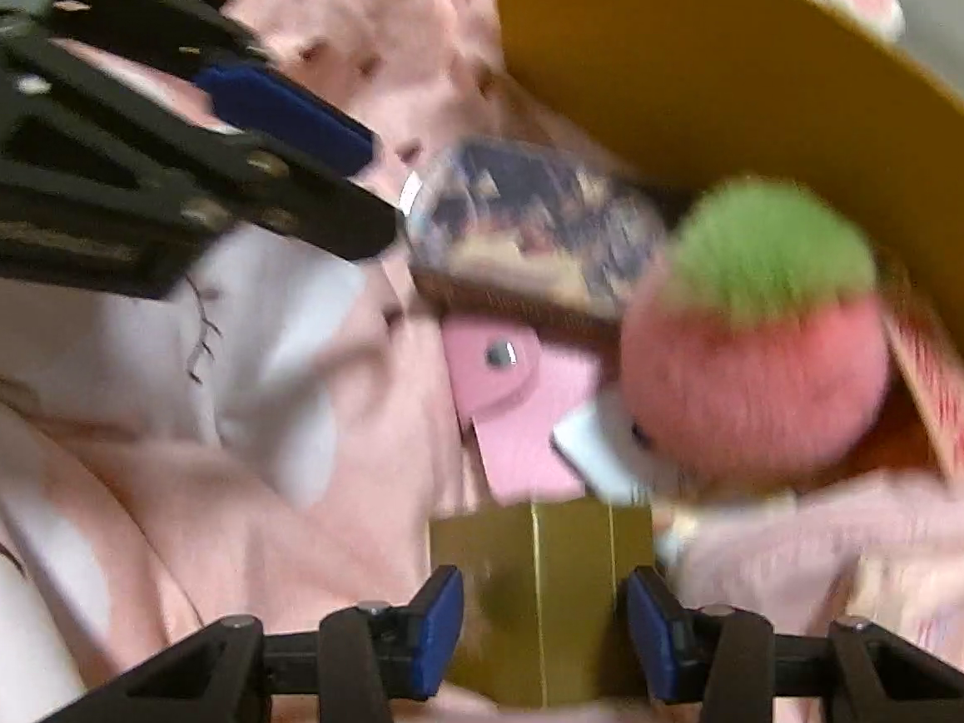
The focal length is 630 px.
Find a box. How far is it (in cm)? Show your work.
Position in the image: (542, 638)
Edges: (537, 503), (557, 705)
Apparent size = √((557 − 537)² + (705 − 503)²) = 203 px
Real size ≈ 5.1 cm
Depth = focal length × real size ÷ apparent size = 630 × 5.1 ÷ 203 = 15.8 cm
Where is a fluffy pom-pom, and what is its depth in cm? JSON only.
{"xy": [759, 251], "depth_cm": 14.2}
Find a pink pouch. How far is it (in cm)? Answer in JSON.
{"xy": [514, 387], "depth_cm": 20.8}
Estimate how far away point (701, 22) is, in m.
0.15
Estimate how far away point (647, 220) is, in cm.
20.2
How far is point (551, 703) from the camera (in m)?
0.14
